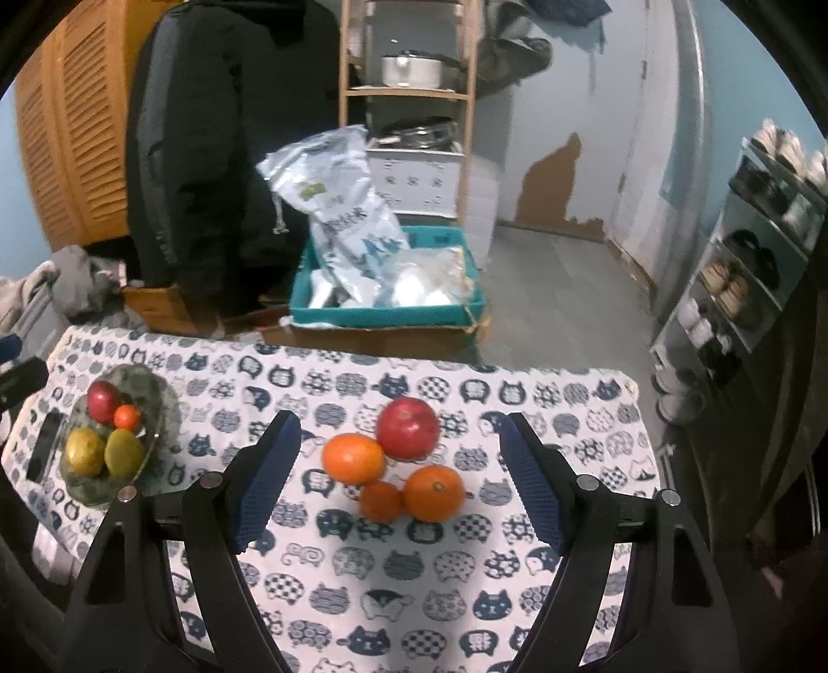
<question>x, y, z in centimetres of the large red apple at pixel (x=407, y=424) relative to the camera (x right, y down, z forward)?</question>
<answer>[0.7, 9.1, 31.8]</answer>
